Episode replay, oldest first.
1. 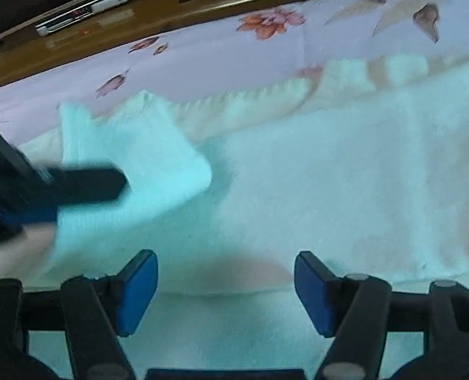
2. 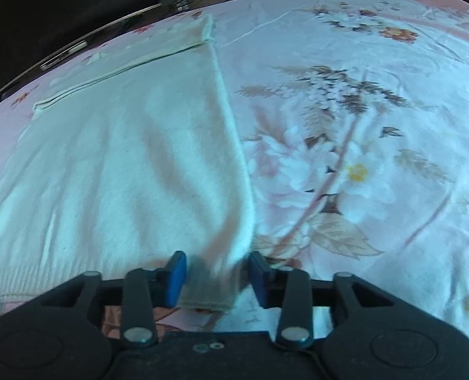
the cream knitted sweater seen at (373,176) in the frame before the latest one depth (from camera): 19.5cm
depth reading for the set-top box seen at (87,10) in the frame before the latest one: 87.1cm
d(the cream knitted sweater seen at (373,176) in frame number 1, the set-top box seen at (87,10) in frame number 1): 91.3cm
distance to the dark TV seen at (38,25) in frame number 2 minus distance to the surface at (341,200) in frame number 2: 61.3cm
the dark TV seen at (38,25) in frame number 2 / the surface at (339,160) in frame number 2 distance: 134.5cm
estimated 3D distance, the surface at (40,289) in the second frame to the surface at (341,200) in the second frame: 24.3cm
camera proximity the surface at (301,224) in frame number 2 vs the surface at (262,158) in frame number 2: the surface at (301,224) in frame number 2
